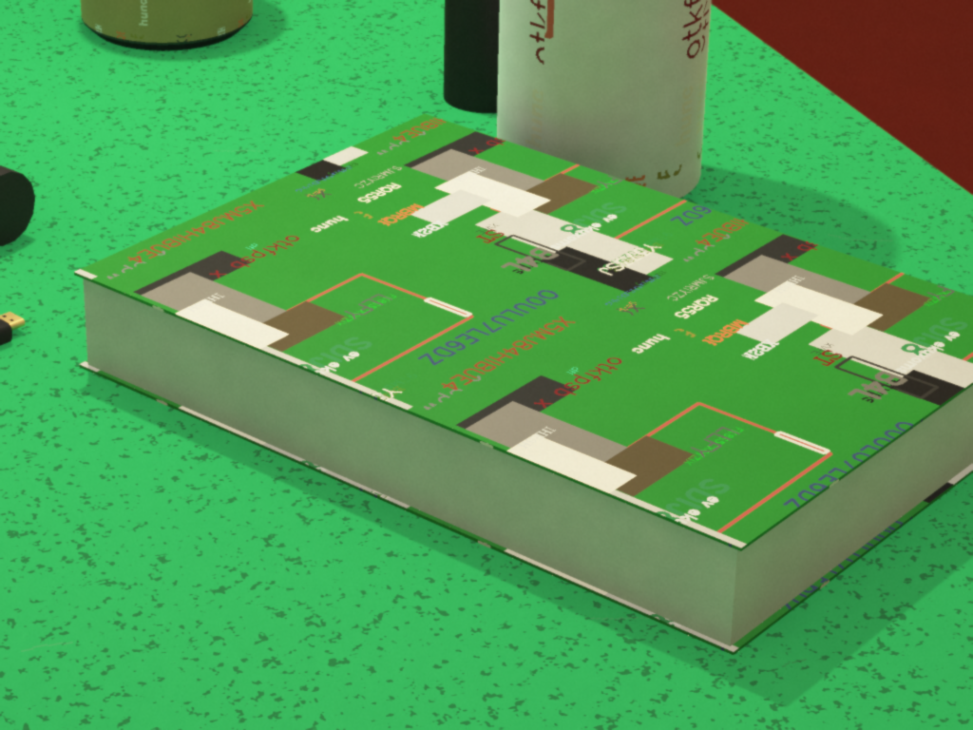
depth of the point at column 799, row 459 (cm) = 69.7
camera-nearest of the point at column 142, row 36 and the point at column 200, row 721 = point at column 200, row 721
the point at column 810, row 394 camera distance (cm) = 72.8
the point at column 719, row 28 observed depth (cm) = 105.9
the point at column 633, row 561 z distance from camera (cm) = 68.6
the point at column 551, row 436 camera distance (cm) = 70.5
